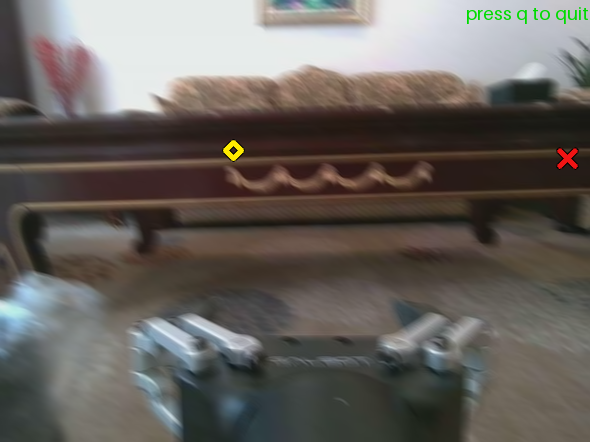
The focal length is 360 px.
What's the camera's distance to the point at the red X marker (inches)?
Looks like 32.1 inches.

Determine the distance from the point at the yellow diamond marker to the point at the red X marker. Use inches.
My estimate is 30.0 inches.

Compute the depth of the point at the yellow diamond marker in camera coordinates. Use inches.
It's about 32.1 inches away.

